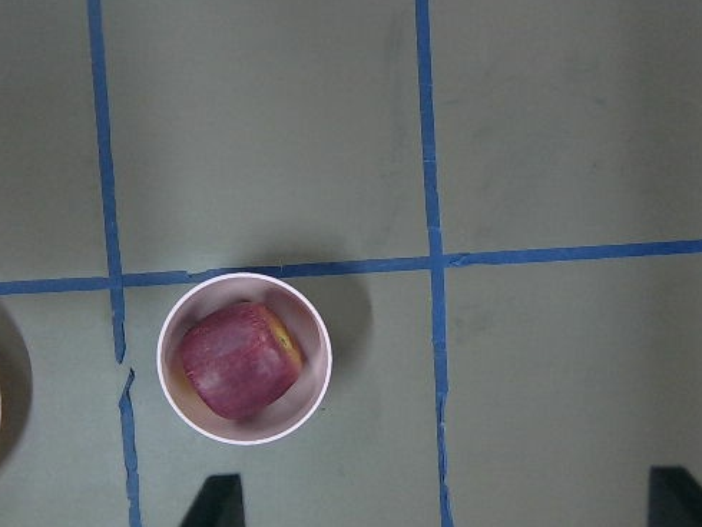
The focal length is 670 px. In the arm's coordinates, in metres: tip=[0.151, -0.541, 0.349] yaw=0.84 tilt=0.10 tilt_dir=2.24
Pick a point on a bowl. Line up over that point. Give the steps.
Bowl: at (282, 417)
Where the gripper would land: (405, 318)
Offset right in the picture: about -0.090 m
Offset up in the picture: about -0.064 m
Picture right, in the arm's axes = (cos(yaw), sin(yaw)) = (cos(0.84), sin(0.84)) = (0.667, 0.745)
Picture up, in the arm's axes = (-sin(yaw), cos(yaw)) = (-0.745, 0.667)
Move = offset right * picture right + offset up * picture up = -0.090 * (0.667, 0.745) + (-0.064) * (-0.745, 0.667) = (-0.012, -0.110) m
New position = tip + move = (0.151, -0.541) + (-0.012, -0.110) = (0.139, -0.651) m
Length of the move = sqrt((-0.012)^2 + (-0.110)^2) = 0.111 m
Lined up before the move (within 0.02 m)? 0.111 >= 0.02, so no
